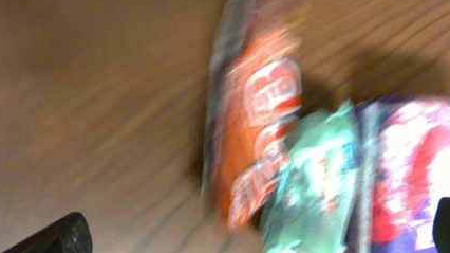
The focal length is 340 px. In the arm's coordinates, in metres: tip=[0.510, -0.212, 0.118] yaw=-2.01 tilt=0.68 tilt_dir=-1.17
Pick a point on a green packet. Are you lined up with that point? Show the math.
Green packet: at (308, 208)
Going straight down, the gripper lands at: (153, 177)
Error right in the image: about 0.088 m
Error up in the image: about -0.020 m
Image right, in the arm's axes = (cos(yaw), sin(yaw)) = (cos(-2.01), sin(-2.01)) = (-0.425, -0.905)
Image up, in the arm's axes = (-sin(yaw), cos(yaw)) = (0.905, -0.425)
Move = error right * image right + error up * image up = 0.088 * (-0.425, -0.905) + (-0.020) * (0.905, -0.425) = (-0.055, -0.071) m
New position = tip + move = (0.510, -0.212) + (-0.055, -0.071) = (0.455, -0.283) m
Distance to move = sqrt((-0.055)^2 + (-0.071)^2) = 0.090 m
Lined up (within 0.02 m)? 0.090 >= 0.02, so no
